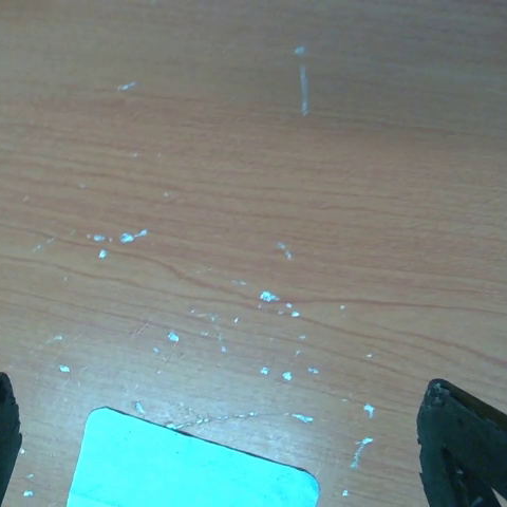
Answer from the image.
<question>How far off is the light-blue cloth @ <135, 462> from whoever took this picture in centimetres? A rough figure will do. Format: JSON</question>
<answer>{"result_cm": 24}</answer>
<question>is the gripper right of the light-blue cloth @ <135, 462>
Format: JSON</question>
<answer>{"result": true}</answer>
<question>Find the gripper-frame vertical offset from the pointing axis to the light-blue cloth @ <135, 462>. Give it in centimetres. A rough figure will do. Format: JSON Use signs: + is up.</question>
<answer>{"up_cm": -14}</answer>
